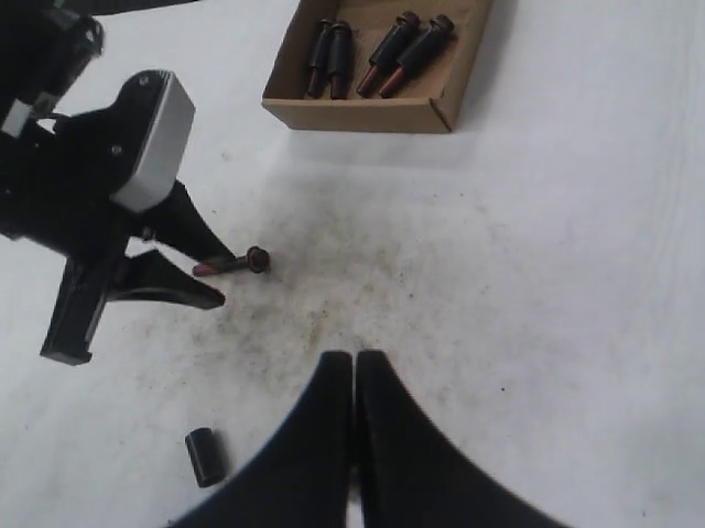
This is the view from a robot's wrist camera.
**Question:** Is the surface at column 513, row 45 in front of the surface at column 484, row 312, as seen from the camera? Return a boolean.
**Answer:** False

**Question:** dist the sleeve at pixel column 204, row 455 to the cardboard box at pixel column 364, row 113? Measure in cm.
**Answer:** Estimated: 25.8 cm.

**Question:** Checking: how far is the cardboard box at pixel column 364, row 113 from my camera right now? Measure in cm.
**Answer:** Looks like 38.9 cm.

**Question:** Okay, the surface at column 543, row 332 versus the sleeve at pixel column 204, row 455: which one's closer to the camera?
**Answer:** The surface at column 543, row 332 is closer to the camera.

**Question:** Taking depth into account, what's the distance between the surface at column 543, row 332 and the surface at column 342, row 507? Measure in cm.
**Answer:** 26.1 cm

